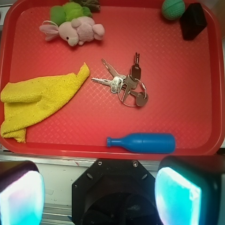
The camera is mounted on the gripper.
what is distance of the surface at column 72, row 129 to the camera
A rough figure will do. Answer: approximately 10 inches
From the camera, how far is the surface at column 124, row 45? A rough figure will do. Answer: approximately 11 inches
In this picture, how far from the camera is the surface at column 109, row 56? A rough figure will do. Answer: approximately 11 inches
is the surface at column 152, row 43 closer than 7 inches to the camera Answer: no
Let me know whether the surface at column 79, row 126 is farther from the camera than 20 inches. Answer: no
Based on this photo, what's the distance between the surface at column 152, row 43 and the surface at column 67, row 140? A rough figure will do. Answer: approximately 9 inches
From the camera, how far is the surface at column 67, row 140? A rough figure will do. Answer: approximately 10 inches
